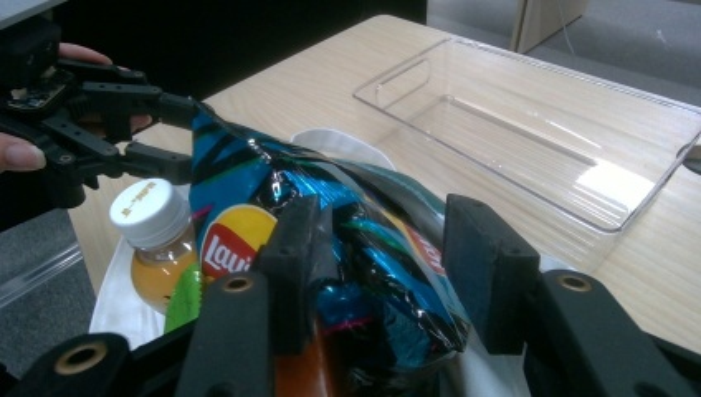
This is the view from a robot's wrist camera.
Camera-wise, the chips bag located at (273, 187) or the spot at pixel (103, 272), which is closer?
[A] the spot at pixel (103, 272) [B] the chips bag located at (273, 187)
Answer: B
Which sits further from the lens, the spot at pixel (139, 196) or the spot at pixel (420, 174)?
[A] the spot at pixel (139, 196) [B] the spot at pixel (420, 174)
Answer: B
distance camera the spot at pixel (607, 148)
[A] 17.3 centimeters [B] 8.1 centimeters [C] 36.6 centimeters [D] 3.8 centimeters
Answer: C
what is distance of the spot at pixel (63, 110) to the camera
[A] 23.3 centimeters [B] 14.9 centimeters [C] 9.5 centimeters
Answer: A
The spot at pixel (33, 291) is how far from the camera?
[A] 58.4 centimeters [B] 112.4 centimeters [C] 216.5 centimeters [D] 416.7 centimeters
Answer: B
What is the depth value of the spot at pixel (493, 101)?
[A] 43.9 centimeters [B] 22.5 centimeters [C] 11.5 centimeters [D] 5.9 centimeters
Answer: A
